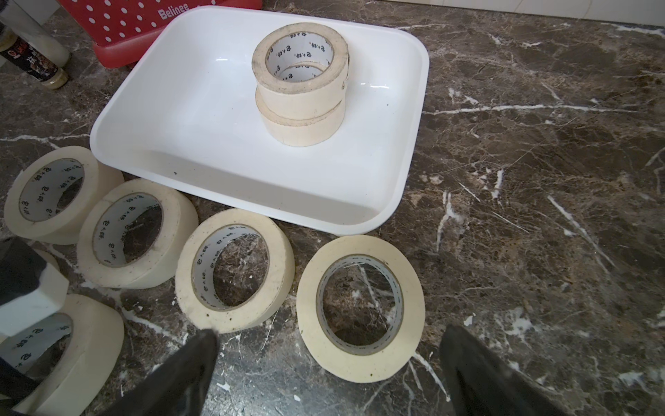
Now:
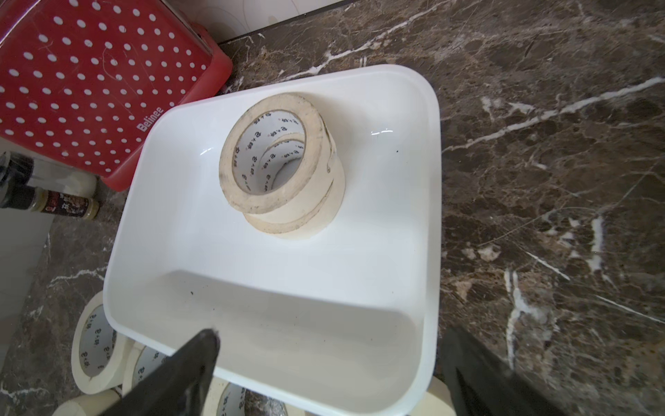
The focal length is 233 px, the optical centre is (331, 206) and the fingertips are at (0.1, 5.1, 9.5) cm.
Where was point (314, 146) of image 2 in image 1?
[339, 61]
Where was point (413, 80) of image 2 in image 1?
[420, 48]
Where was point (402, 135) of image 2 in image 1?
[396, 92]
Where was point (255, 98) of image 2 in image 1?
[294, 20]
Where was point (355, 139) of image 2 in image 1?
[358, 86]
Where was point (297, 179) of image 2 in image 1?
[322, 78]
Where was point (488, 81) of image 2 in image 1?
[455, 80]
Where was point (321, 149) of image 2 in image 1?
[344, 65]
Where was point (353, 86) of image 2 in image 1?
[373, 40]
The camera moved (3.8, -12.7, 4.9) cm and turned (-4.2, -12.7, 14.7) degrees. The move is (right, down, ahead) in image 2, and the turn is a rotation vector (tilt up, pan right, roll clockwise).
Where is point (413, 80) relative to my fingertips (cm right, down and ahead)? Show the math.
In image 1: (420, 48)
Lens distortion: small
Corrected for the turn = (420, 48) rotated by (4.2, 12.7, -14.7) degrees = (438, -24)
Disparity in y = -24 - 80 = -104 px
Pixels from centre = -24 - 206 = -230 px
Depth = (focal length · move down - pixels from centre · move ahead) / disparity = (233 · (-12.7) - (-230) · 4.9) / (-104) = (-2959.1 - (-1127)) / (-104) = -1832.1 / (-104) = 17.6 cm
Right of the camera ≈ 6.2 cm
Down from the camera ≈ -8.9 cm
From the fingertips = (right, down, depth) - fingertips = (6.2, -8.9, 17.6) - (0.1, 5.1, 9.5) = (6.1, -14.0, 8.1) cm
Is that point where the fingertips would close? no
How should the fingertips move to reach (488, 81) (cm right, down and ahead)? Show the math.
In image 1: (455, 80)
Lens distortion: small
Corrected for the turn = (455, 80) rotated by (4.2, 12.7, -14.7) degrees = (491, -5)
Disparity in y = -5 - 81 = -86 px
Pixels from centre = -5 - 206 = -211 px
Depth = (focal length · move down - pixels from centre · move ahead) / disparity = (233 · (-12.7) - (-211) · 4.9) / (-86) = (-2959.1 - (-1033.9)) / (-86) = -1925.2 / (-86) = 22.4 cm
Right of the camera ≈ 15.2 cm
Down from the camera ≈ -11.2 cm
From the fingertips = (right, down, depth) - fingertips = (15.2, -11.2, 22.4) - (0.1, 5.1, 9.5) = (15.1, -16.3, 12.9) cm
Is that point where the fingertips would close? no
